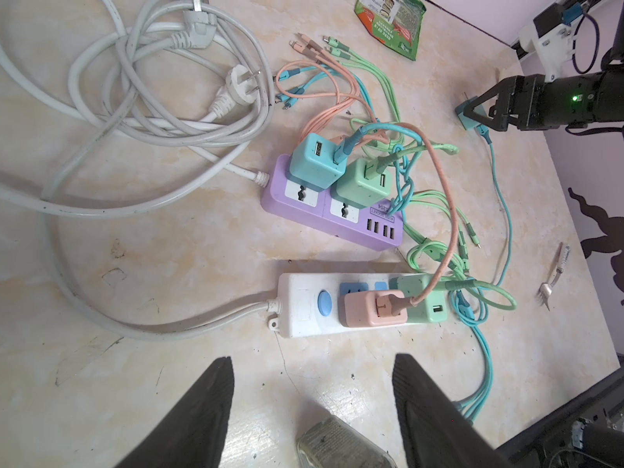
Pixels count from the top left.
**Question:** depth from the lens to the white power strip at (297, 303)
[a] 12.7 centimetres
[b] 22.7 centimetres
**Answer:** [b]

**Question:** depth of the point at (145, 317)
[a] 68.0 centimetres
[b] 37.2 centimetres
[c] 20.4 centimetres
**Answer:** [c]

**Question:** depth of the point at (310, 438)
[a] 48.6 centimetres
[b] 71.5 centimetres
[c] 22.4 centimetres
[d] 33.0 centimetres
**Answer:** [c]

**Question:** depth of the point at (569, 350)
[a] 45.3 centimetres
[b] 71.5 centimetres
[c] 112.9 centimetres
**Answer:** [a]

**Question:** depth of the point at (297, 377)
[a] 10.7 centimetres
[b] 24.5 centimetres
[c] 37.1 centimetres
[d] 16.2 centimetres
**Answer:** [b]

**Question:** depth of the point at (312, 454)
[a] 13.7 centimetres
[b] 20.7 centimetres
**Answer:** [b]

